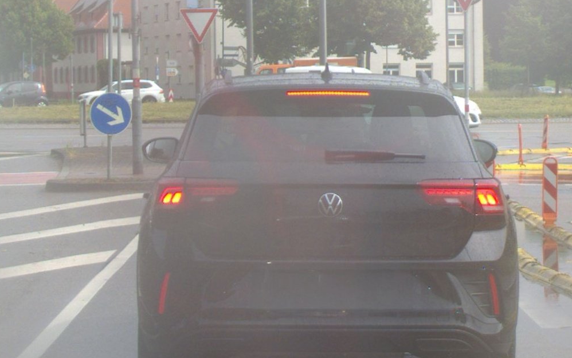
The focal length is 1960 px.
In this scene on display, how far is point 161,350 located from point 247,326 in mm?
397

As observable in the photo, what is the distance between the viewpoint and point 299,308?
859 cm

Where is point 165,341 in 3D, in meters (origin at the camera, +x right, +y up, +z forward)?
(-0.53, -0.70, 8.61)

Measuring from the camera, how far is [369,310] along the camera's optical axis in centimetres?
866

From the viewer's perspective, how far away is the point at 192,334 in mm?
8570

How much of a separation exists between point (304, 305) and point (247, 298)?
255 mm

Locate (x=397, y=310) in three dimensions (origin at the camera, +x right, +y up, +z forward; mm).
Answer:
(491, -574, 8664)

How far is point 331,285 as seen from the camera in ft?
28.0

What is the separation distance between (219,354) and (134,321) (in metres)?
0.40

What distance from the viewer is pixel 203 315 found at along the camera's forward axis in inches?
339

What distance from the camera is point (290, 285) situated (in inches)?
335

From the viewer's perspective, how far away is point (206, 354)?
28.3ft

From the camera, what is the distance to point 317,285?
8.54 m

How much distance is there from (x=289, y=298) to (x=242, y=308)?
0.71ft

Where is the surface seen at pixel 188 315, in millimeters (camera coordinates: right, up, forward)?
(-423, -585, 8537)

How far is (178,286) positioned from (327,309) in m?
0.66

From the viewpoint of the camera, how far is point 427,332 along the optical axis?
8.56 metres
